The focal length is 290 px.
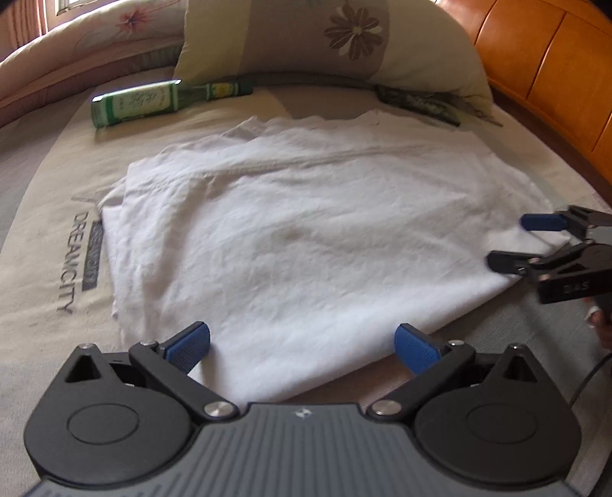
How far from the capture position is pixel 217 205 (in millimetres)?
211

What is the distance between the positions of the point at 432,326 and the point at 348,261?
71 mm

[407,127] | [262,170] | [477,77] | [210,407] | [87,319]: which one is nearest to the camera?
[210,407]

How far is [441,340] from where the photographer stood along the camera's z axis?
0.162m

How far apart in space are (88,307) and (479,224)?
0.324 m

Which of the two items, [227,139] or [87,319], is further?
[227,139]

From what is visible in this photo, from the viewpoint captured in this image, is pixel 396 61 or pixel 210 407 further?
pixel 396 61

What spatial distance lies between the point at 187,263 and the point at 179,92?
0.959 ft

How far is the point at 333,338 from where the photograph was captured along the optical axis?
0.151 meters

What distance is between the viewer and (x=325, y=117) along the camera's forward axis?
34.0 cm

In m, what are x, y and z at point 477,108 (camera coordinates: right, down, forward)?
(0.386, -0.332, 0.480)

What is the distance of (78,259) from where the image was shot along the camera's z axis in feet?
0.562

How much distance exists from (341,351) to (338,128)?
0.265 meters

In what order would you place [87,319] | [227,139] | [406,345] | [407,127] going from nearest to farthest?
[406,345] < [87,319] < [227,139] < [407,127]

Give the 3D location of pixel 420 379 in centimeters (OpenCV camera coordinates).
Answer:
(3.4, 3.5, 7.2)

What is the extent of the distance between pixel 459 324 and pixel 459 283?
0.030 metres

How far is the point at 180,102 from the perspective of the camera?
33.0 centimetres

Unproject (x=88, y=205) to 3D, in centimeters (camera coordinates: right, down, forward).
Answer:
(-20.0, -5.0, 20.8)

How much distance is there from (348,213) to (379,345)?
10.8cm

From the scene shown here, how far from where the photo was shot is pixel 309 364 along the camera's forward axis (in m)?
0.138

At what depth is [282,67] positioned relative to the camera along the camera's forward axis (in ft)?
1.276

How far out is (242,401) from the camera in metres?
0.121

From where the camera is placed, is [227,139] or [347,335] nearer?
[347,335]
